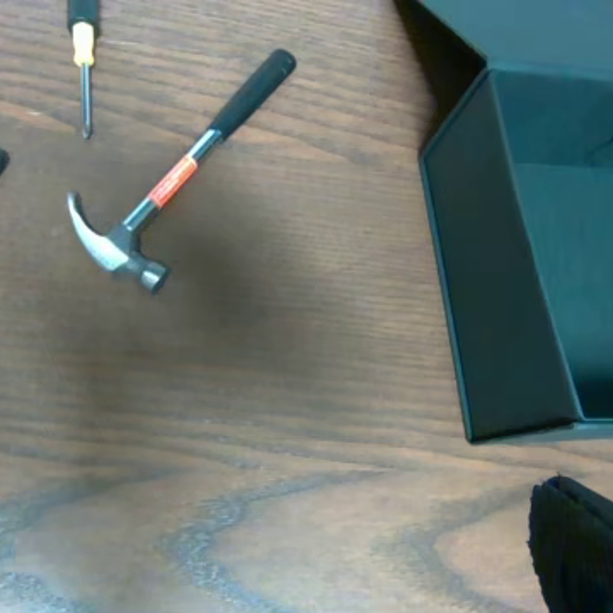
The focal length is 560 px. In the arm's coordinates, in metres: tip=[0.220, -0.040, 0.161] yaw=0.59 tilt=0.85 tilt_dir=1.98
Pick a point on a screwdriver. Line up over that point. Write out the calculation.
Screwdriver: pixel (84, 57)
Spot straight below the gripper: (187, 515)
Error right in the picture ~ -0.075 m
Error up in the picture ~ 0.248 m
Picture right, in the arm's axes = (cos(yaw), sin(yaw)) = (cos(0.59), sin(0.59)) = (0.831, 0.556)
Picture up, in the arm's axes = (-sin(yaw), cos(yaw)) = (-0.556, 0.831)
Move = error right * picture right + error up * picture up = -0.075 * (0.831, 0.556) + 0.248 * (-0.556, 0.831) = (-0.200, 0.164) m
Goal = tip + move = (0.220, -0.040) + (-0.200, 0.164) = (0.020, 0.124) m
Length of the move = sqrt((-0.200)**2 + 0.164**2) = 0.259 m
Already lined up (within 0.02 m)? 0.259 >= 0.02, so no
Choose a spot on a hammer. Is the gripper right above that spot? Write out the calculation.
Hammer: pixel (118, 256)
Spot straight below the gripper: (187, 515)
Error right in the picture ~ -0.043 m
Error up in the picture ~ 0.121 m
Picture right, in the arm's axes = (cos(yaw), sin(yaw)) = (cos(0.59), sin(0.59)) = (0.831, 0.556)
Picture up, in the arm's axes = (-sin(yaw), cos(yaw)) = (-0.556, 0.831)
Move = error right * picture right + error up * picture up = -0.043 * (0.831, 0.556) + 0.121 * (-0.556, 0.831) = (-0.103, 0.077) m
Goal = tip + move = (0.220, -0.040) + (-0.103, 0.077) = (0.117, 0.037) m
Length of the move = sqrt((-0.103)**2 + 0.077**2) = 0.129 m
Lined up (within 0.02 m)? 0.129 >= 0.02, so no
